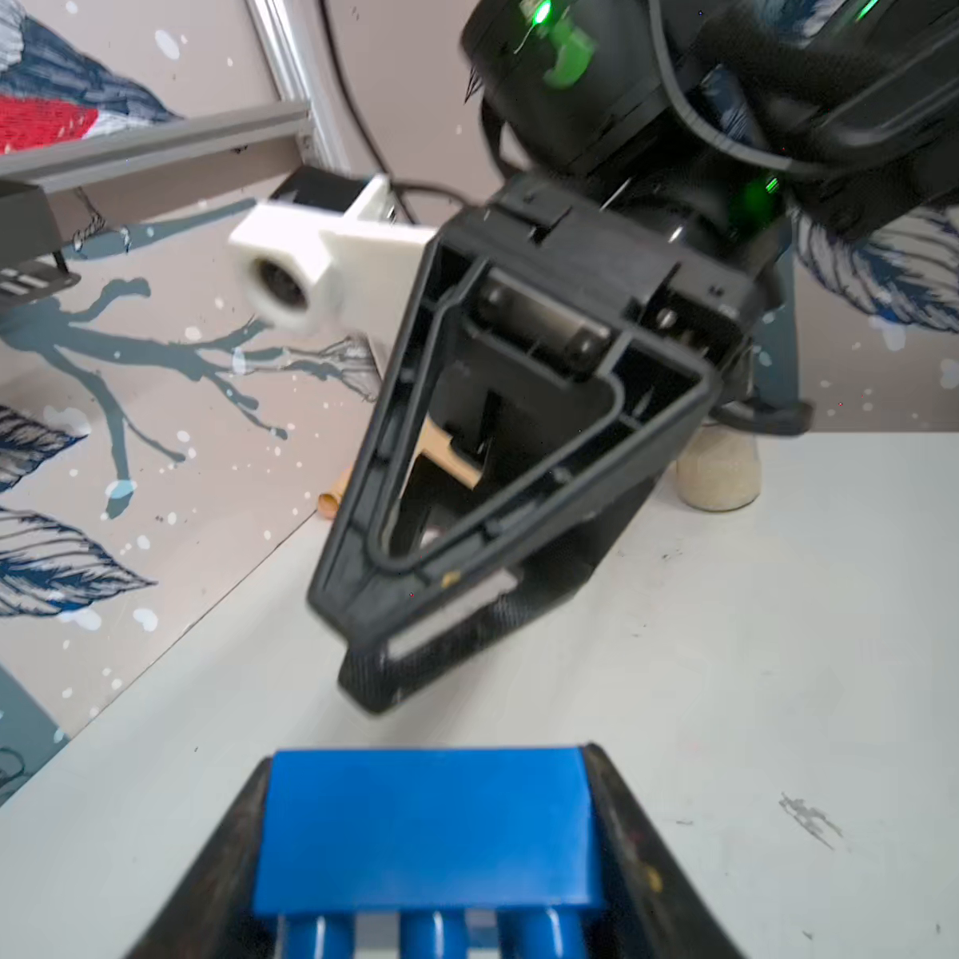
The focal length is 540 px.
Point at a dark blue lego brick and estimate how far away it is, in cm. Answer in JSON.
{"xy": [396, 827], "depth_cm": 7.0}
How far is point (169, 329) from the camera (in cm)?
60.7
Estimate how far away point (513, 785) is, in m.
0.074
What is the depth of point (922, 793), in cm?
25.0
